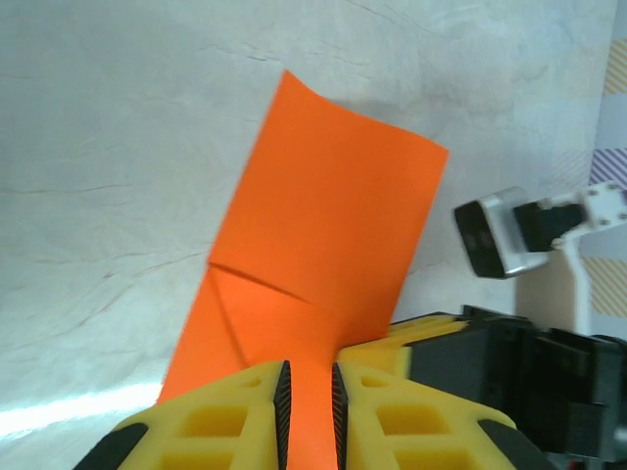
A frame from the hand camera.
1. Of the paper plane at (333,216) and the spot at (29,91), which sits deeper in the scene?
paper plane at (333,216)
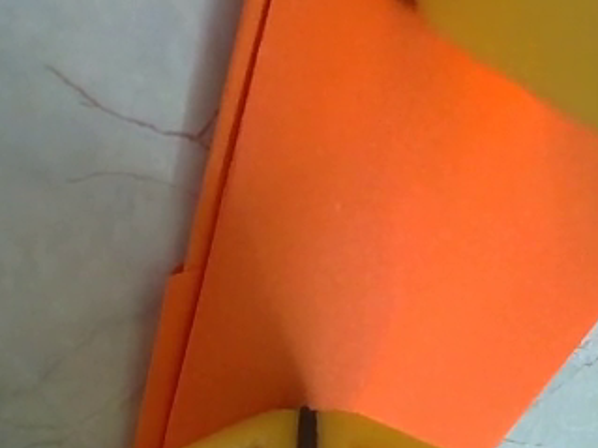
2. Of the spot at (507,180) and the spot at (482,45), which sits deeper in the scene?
spot at (507,180)
